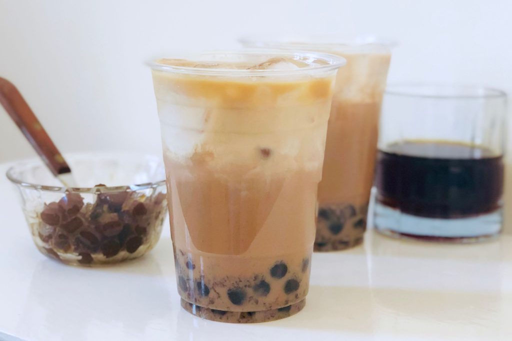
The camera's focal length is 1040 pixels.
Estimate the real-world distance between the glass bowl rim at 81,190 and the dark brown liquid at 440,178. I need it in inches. About 8.9 inches
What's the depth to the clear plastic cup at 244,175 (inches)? About 20.0 inches
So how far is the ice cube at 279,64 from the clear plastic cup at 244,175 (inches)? About 2.3 inches
